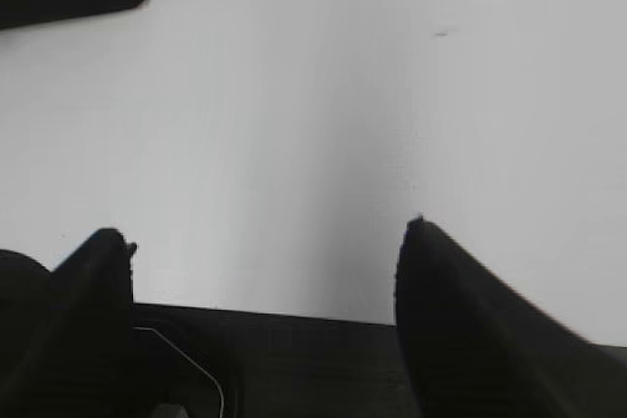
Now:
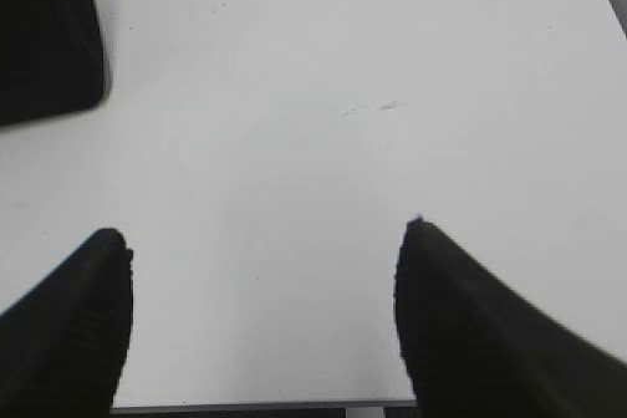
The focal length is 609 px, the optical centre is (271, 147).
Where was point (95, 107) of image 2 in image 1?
[138, 6]
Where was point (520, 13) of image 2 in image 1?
out of view
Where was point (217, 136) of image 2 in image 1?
[259, 52]
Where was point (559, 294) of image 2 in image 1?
[563, 248]
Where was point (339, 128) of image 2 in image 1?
[384, 55]
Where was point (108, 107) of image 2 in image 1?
[151, 6]
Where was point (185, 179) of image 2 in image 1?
[226, 98]
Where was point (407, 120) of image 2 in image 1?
[457, 51]
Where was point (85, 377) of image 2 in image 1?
on the gripper
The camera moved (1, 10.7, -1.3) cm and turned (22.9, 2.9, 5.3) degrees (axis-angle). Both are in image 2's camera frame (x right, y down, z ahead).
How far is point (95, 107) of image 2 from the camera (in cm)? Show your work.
In image 1: (138, 6)
Lens distortion: small
Corrected for the turn = (138, 6) rotated by (-22.9, -2.9, -5.3) degrees = (105, 267)
Shift in y = 267 - 107 = 160 px
Pixels from centre = 267 - 147 = 120 px
Depth = (focal length * move down - pixels from centre * move ahead) / shift = (609 * 10.7 - 120 * (-1.3)) / 160 = (6516.3 - (-156)) / 160 = 6672.3 / 160 = 41.7 cm
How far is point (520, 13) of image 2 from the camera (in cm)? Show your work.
In image 1: out of view, so can't triangulate
Depth ~ 46.1 cm
